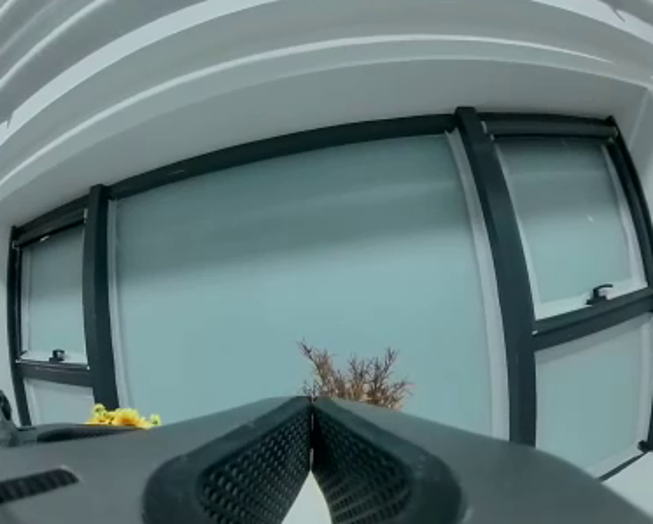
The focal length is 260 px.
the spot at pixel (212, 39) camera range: 70 centimeters
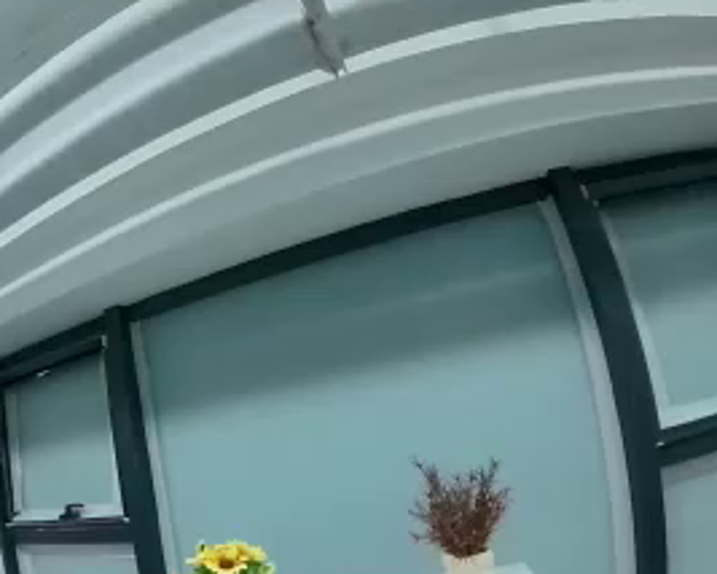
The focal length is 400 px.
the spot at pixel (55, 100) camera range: 78 centimeters
